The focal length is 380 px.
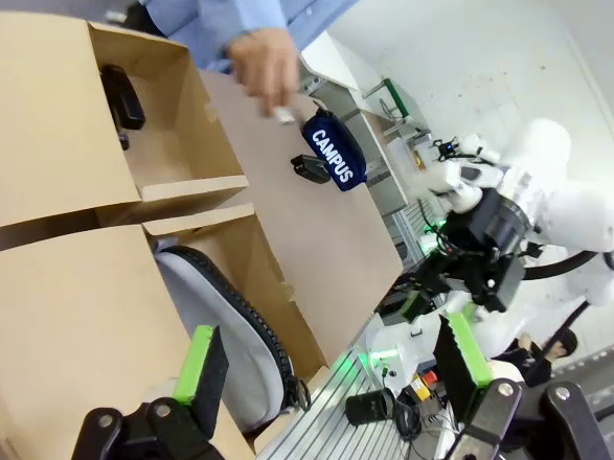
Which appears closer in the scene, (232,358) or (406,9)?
(232,358)

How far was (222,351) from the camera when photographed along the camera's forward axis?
13.4 centimetres

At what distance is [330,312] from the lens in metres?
0.696

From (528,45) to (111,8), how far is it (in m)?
3.324

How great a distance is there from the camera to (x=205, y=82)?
660 mm

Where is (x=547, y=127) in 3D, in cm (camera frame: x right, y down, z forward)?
(33.5, -14.4, 44.2)

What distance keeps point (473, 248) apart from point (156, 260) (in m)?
0.345

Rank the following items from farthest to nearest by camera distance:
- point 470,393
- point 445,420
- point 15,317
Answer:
point 445,420 > point 15,317 > point 470,393

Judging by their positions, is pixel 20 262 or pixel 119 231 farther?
pixel 119 231

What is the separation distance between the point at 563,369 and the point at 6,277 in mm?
4460

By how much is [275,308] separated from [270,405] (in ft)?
0.557

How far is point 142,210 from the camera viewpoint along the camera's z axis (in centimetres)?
36.2

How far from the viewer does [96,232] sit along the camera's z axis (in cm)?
27.6

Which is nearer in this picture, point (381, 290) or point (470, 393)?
point (470, 393)

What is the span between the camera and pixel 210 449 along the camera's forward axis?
0.077m

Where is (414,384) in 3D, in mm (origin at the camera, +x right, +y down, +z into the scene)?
(333, 479, 1081)

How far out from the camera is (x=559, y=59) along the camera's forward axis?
2.681 metres

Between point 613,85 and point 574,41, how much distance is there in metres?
0.545

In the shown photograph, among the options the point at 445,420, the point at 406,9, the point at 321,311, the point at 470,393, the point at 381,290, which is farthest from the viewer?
the point at 406,9

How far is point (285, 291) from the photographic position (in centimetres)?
49.2

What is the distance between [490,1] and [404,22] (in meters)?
0.885

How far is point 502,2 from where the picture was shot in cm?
274.5

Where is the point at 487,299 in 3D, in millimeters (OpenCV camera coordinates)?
(181, 70, 347)
